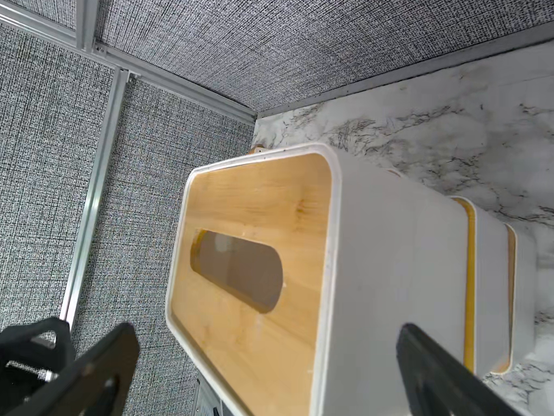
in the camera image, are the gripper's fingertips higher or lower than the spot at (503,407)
higher
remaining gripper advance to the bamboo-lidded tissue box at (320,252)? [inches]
1.1
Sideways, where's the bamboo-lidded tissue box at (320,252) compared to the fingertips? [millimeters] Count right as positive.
+21
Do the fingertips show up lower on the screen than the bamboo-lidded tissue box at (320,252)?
yes
